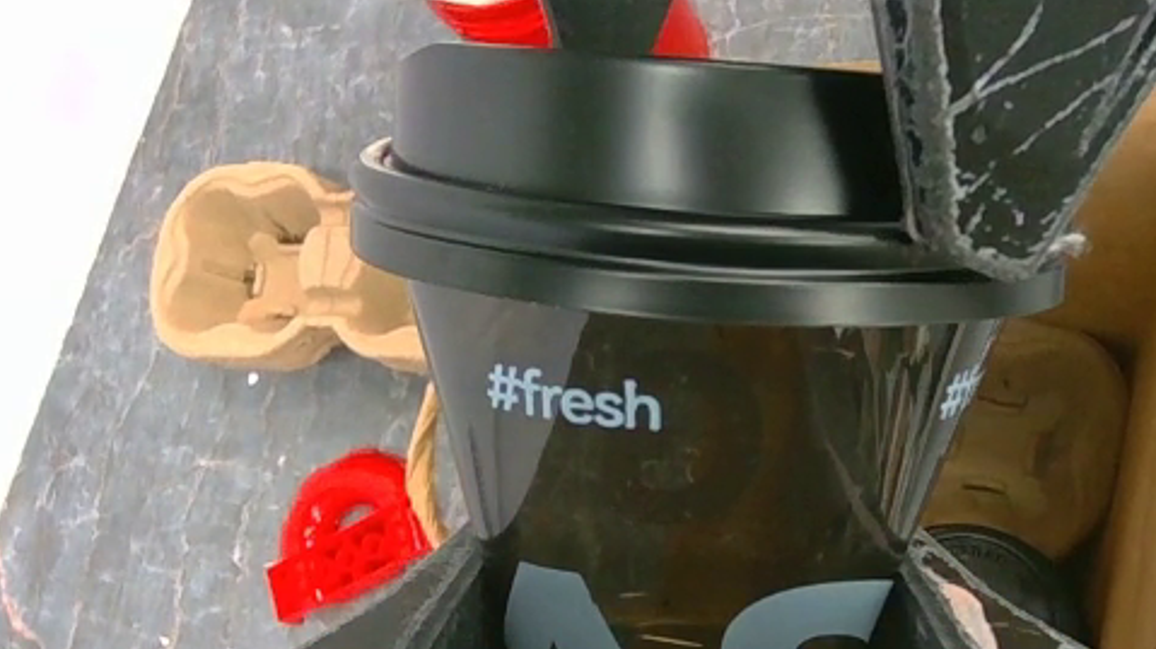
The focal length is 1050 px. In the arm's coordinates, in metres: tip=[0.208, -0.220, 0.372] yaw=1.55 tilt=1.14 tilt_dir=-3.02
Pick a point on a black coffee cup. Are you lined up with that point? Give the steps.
Black coffee cup: at (691, 471)
Spot straight below the gripper: (690, 529)
Offset right in the picture ≈ 0.014 m
Offset up in the picture ≈ 0.000 m
Picture right, in the arm's axes = (cos(yaw), sin(yaw)) = (cos(1.55), sin(1.55)) = (0.021, 1.000)
Picture up, in the arm's axes = (-sin(yaw), cos(yaw)) = (-1.000, 0.021)
Move = offset right * picture right + offset up * picture up = 0.014 * (0.021, 1.000) + 0.000 * (-1.000, 0.021) = (0.000, 0.014) m
Goal = tip + move = (0.208, -0.220) + (0.000, 0.014) = (0.208, -0.206) m
Length of the move = sqrt(0.000^2 + 0.014^2) = 0.014 m
Lined up (within 0.02 m)? 0.014 < 0.02, so yes
